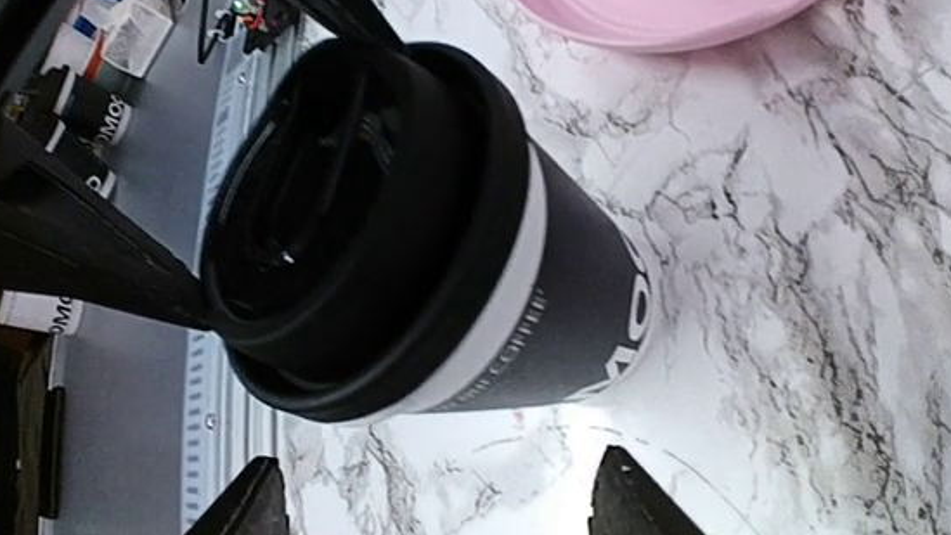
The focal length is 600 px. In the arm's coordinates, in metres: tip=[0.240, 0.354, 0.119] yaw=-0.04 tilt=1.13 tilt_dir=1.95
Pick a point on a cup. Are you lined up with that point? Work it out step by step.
Cup: pixel (463, 243)
Going straight down, the gripper lands at: (661, 474)
Gap right in the picture ≈ 0.013 m (measured parallel to the ground, though from here the point appears left of the landing spot)
Gap up in the picture ≈ 0.040 m
Picture right, in the arm's axes = (cos(yaw), sin(yaw)) = (cos(-0.04), sin(-0.04)) = (0.999, -0.040)
Picture up, in the arm's axes = (-sin(yaw), cos(yaw)) = (0.040, 0.999)
Move = gap right × picture right + gap up × picture up = 0.013 × (0.999, -0.040) + 0.040 × (0.040, 0.999) = (0.015, 0.039) m
New position = tip + move = (0.240, 0.354) + (0.015, 0.039) = (0.255, 0.393) m
Distance to move = √(0.015² + 0.039²) = 0.042 m
Lined up (within 0.02 m)? 0.042 ≥ 0.02, so no
